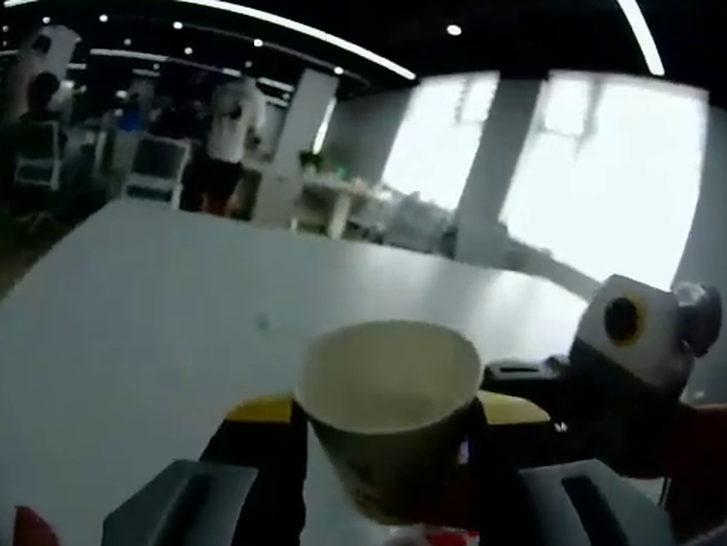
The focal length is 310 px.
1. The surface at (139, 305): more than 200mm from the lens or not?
yes
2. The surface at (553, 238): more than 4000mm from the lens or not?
no
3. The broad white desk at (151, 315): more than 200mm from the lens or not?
yes
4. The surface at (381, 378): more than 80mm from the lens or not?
yes
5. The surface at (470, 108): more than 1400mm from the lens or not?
yes
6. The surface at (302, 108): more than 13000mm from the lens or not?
no
